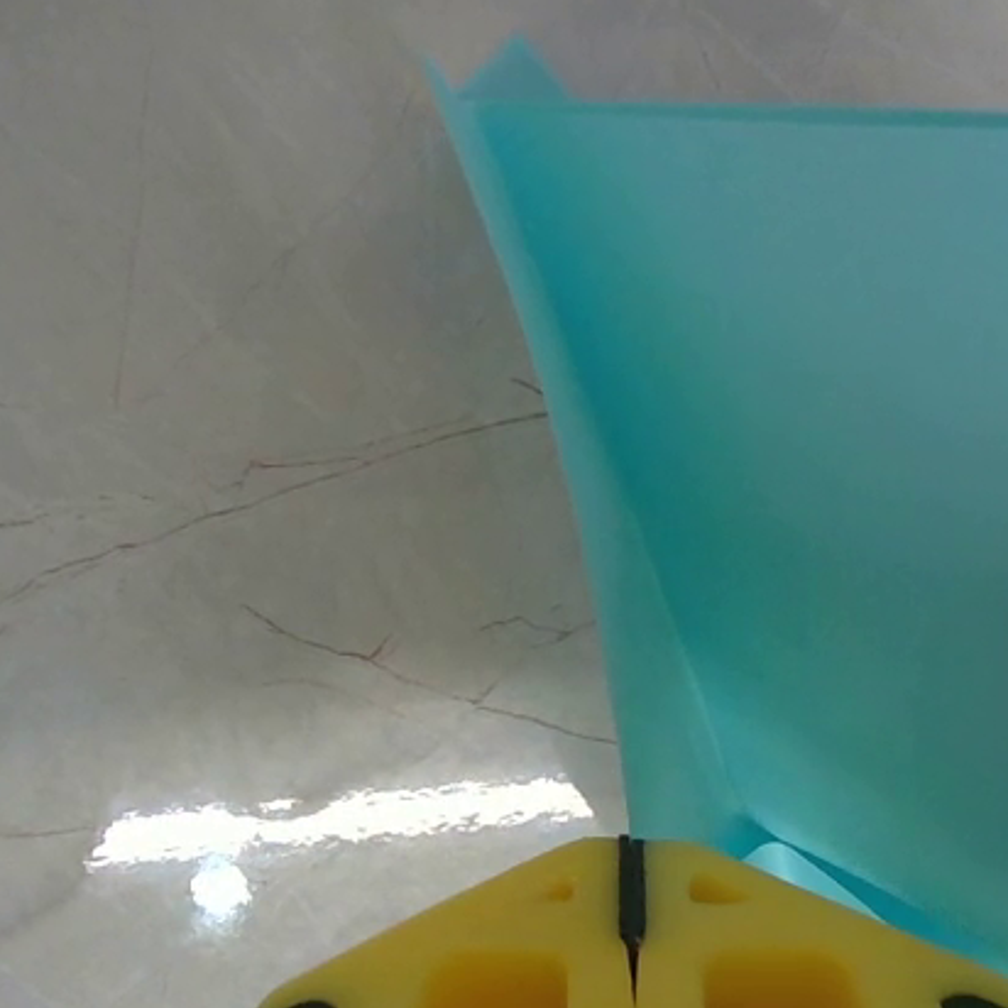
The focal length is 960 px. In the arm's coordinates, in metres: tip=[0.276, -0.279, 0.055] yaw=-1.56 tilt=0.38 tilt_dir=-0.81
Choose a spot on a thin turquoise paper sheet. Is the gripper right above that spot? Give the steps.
Thin turquoise paper sheet: pixel (877, 368)
Spot straight below the gripper: (552, 743)
Gap right in the picture ≈ 0.030 m
Gap up in the picture ≈ 0.050 m
Picture right, in the arm's axes = (cos(yaw), sin(yaw)) = (cos(-1.56), sin(-1.56)) = (0.011, -1.000)
Picture up, in the arm's axes = (-sin(yaw), cos(yaw)) = (1.000, 0.011)
Move = gap right * picture right + gap up * picture up = 0.030 * (0.011, -1.000) + 0.050 * (1.000, 0.011) = (0.050, -0.029) m
Target = tip + move = (0.276, -0.279) + (0.050, -0.029) = (0.326, -0.308) m
Distance to move = sqrt(0.050^2 + (-0.029)^2) = 0.058 m
Lined up (within 0.02 m)? 0.058 >= 0.02, so no
